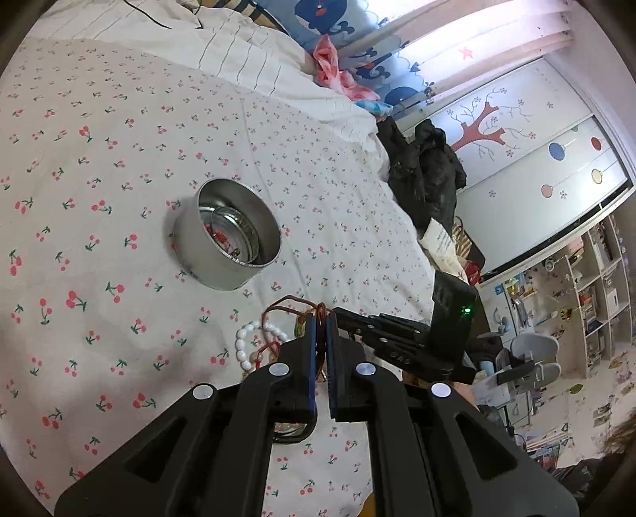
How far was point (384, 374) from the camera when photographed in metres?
0.077

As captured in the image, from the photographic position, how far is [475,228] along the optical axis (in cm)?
135.6

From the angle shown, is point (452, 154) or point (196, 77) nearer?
point (196, 77)

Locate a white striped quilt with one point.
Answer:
(239, 52)

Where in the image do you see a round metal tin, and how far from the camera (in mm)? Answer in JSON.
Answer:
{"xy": [227, 235], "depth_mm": 245}

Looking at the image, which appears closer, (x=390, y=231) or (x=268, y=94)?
(x=268, y=94)

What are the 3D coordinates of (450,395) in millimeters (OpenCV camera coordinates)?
(43, 43, 60)

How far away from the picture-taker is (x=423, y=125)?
0.972 m

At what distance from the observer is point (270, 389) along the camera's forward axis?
6.8cm

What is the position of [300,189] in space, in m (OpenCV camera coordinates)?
(-0.025, -0.115, 0.393)

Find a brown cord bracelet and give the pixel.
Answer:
[321, 326]

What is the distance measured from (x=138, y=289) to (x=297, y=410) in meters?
0.155

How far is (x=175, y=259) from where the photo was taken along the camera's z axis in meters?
0.188

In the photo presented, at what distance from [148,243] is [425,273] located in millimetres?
758

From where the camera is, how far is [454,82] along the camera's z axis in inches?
40.01

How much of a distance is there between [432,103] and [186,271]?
1.790m

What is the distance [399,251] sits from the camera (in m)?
0.628

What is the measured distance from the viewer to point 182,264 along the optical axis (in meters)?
0.191

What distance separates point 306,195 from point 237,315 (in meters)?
0.249

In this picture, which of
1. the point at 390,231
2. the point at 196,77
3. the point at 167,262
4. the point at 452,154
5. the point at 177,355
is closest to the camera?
the point at 177,355
